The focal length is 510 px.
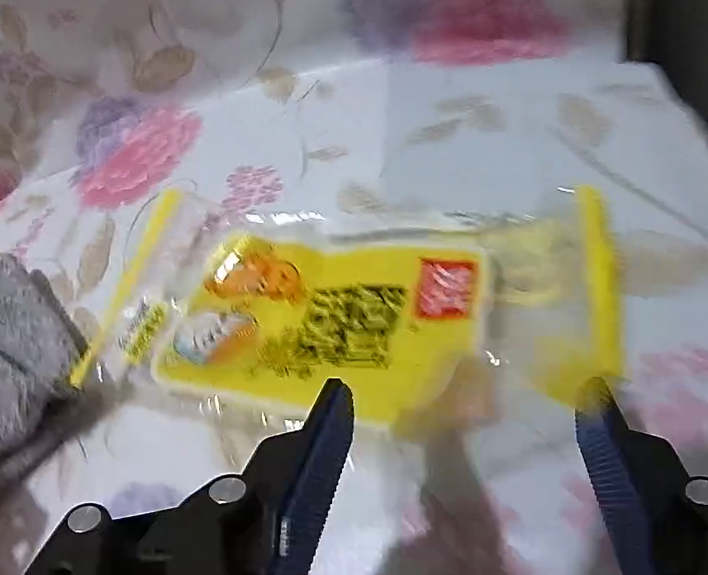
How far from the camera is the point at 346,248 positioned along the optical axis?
0.220 metres

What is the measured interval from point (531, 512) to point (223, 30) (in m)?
0.337

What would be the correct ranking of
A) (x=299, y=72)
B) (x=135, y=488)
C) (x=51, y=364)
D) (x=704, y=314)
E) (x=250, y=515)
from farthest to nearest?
(x=299, y=72) > (x=51, y=364) > (x=135, y=488) > (x=704, y=314) > (x=250, y=515)

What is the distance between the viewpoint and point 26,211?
0.366m

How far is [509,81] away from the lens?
0.252m

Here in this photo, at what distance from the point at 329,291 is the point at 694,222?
0.147m

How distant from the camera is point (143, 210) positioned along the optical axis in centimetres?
29.1

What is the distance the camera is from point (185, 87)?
13.81 inches

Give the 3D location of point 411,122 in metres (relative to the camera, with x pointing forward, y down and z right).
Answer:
(0.260, -0.088, 0.029)

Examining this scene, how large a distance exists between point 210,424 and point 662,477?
16.9 cm

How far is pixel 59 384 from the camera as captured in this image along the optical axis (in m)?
0.211

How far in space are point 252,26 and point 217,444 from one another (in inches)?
10.50

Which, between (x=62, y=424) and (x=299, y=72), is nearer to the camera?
(x=62, y=424)

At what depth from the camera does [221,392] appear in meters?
0.190

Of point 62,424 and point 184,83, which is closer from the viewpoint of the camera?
point 62,424

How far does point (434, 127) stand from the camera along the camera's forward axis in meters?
0.251

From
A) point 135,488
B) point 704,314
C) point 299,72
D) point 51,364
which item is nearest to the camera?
point 704,314

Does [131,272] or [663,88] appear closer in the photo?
[663,88]

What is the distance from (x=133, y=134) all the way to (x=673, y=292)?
37.0 cm

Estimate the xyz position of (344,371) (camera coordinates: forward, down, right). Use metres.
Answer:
(0.175, 0.029, -0.004)

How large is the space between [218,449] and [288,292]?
0.226 feet

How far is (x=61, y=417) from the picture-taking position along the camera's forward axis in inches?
8.79

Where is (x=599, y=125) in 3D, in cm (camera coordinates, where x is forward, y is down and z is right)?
(20.9, -7.6, 11.2)
